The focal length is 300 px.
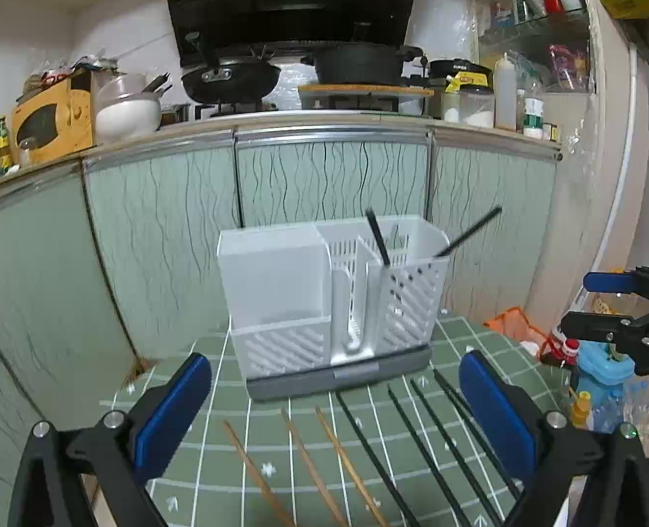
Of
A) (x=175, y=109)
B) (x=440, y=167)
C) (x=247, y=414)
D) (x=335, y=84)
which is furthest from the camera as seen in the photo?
(x=175, y=109)

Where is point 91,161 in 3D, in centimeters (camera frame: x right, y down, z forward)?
(-61.6, -27.4, 58.8)

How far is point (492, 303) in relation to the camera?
33.35 inches

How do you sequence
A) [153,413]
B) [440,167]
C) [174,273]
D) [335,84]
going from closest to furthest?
[153,413], [440,167], [174,273], [335,84]

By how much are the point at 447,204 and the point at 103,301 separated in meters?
0.996

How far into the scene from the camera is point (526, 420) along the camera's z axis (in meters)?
0.060

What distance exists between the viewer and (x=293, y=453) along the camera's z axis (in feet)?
0.876

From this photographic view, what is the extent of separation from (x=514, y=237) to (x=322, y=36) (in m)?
1.003

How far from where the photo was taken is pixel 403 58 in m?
0.779

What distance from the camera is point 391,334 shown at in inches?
13.44

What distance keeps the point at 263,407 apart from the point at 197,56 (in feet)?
4.100

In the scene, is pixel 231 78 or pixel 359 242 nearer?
pixel 359 242

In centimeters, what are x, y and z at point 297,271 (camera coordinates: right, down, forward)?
(-2.7, 0.8, 29.5)

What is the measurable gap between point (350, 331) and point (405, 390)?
111mm

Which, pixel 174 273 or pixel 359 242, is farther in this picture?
pixel 174 273

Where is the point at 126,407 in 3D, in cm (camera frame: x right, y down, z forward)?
(-25.7, 18.2, 29.4)

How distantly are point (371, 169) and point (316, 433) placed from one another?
1.849ft

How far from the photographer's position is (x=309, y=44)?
96.4 centimetres

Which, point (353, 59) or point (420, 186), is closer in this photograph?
point (420, 186)

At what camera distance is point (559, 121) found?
0.615 metres

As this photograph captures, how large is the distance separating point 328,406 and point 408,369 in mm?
114

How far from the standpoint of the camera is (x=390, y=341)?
1.135 ft

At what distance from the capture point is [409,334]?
35.0 centimetres
